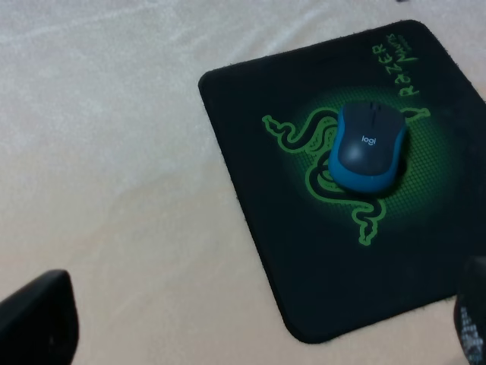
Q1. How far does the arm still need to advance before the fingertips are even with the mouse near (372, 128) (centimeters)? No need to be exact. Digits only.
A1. 26

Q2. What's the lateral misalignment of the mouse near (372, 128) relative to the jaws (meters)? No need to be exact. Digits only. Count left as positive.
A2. -0.10

